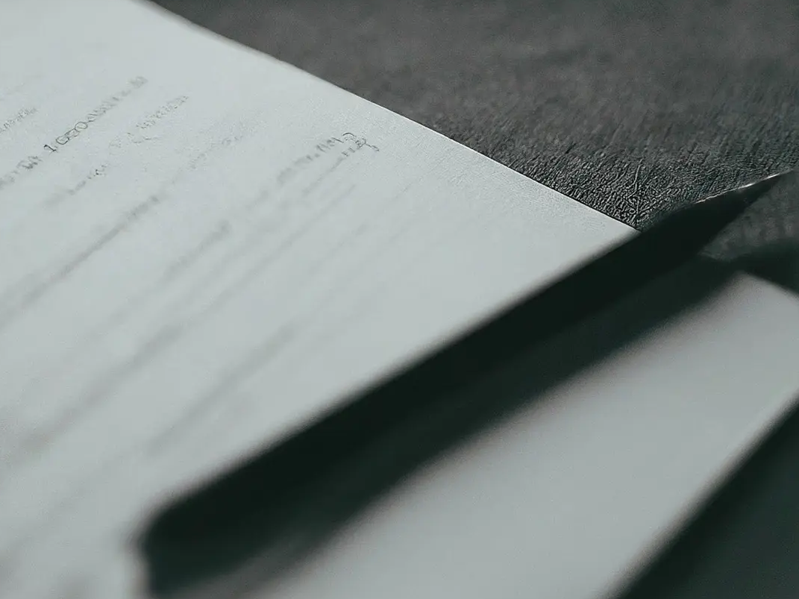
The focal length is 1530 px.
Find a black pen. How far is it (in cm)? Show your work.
Pixel: (409, 397)
Edges: (156, 559), (786, 172)
Size in pixels = √((786 - 156)² + (559 - 172)²) = 739 px
Physical size ≈ 10.8 cm
Depth = focal length · physical size / size in pixels = 1530 · 10.8 / 739 = 22.4 cm
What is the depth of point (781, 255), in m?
0.24
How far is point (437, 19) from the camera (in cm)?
29.5
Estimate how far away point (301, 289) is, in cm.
24.1
